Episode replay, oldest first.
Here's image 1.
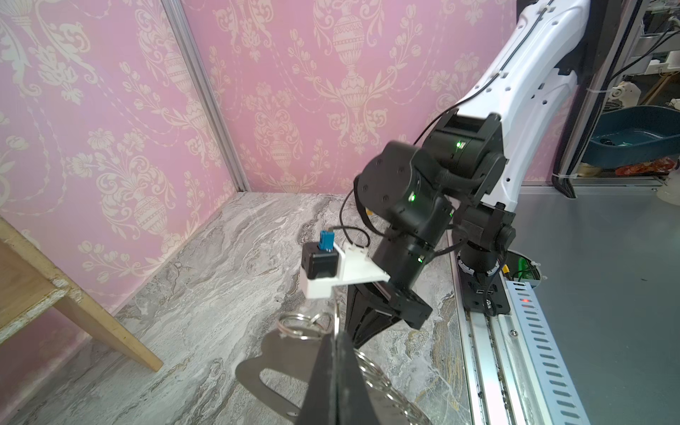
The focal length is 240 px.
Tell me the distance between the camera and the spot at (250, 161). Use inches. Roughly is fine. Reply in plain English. Approximately 35 in.
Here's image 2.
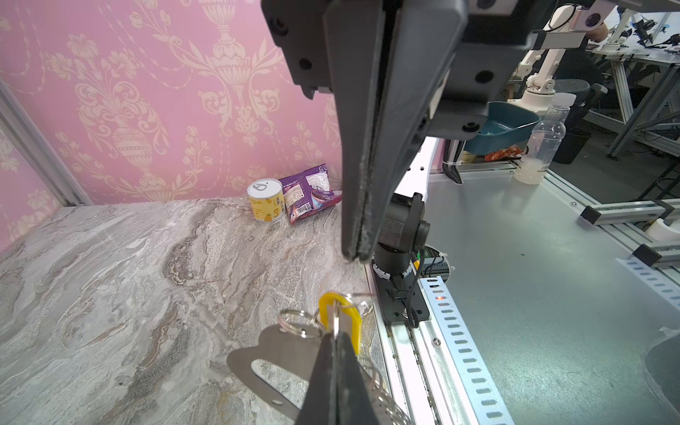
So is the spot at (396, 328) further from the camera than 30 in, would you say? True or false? false
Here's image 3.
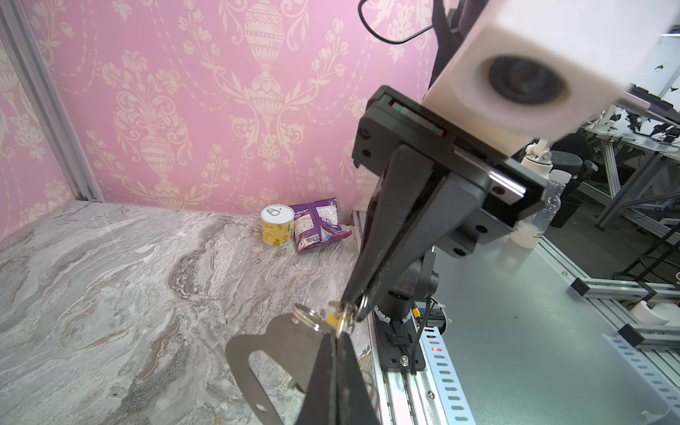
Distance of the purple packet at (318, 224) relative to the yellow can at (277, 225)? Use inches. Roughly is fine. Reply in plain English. roughly 4 in
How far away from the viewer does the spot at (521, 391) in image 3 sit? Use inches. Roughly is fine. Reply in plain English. 14 in from the camera.
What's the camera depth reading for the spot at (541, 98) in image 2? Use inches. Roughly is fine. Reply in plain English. Depth: 38 in.
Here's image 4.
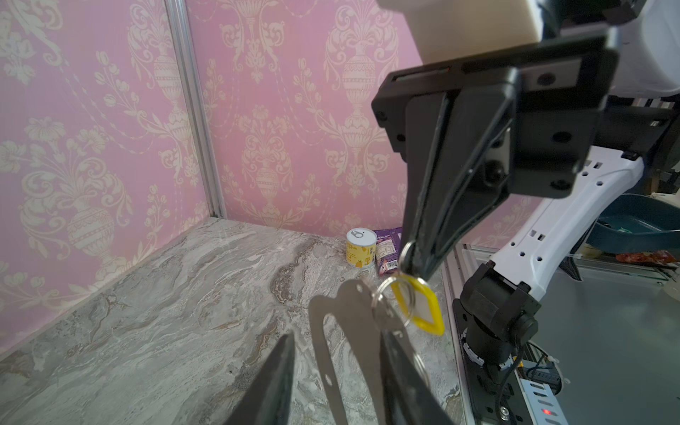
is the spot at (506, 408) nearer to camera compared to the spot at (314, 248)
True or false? true
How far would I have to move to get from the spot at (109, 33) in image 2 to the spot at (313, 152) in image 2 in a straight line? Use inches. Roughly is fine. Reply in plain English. They're about 18 in apart.
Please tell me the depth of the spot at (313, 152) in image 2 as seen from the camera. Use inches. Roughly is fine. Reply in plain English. About 25 in.
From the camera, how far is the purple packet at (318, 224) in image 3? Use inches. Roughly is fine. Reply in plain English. I'd estimate 23 in.
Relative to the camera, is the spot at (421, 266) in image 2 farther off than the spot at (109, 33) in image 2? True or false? false
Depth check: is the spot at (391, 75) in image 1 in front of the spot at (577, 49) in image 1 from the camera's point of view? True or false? false
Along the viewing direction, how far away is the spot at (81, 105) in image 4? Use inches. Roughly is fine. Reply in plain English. It's roughly 18 in from the lens.
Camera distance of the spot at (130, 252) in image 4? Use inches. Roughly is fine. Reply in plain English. Close to 23 in.
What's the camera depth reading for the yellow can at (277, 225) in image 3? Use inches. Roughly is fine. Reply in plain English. Somewhere near 21 in.
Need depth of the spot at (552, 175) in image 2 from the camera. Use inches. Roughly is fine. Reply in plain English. Roughly 26 in from the viewpoint.
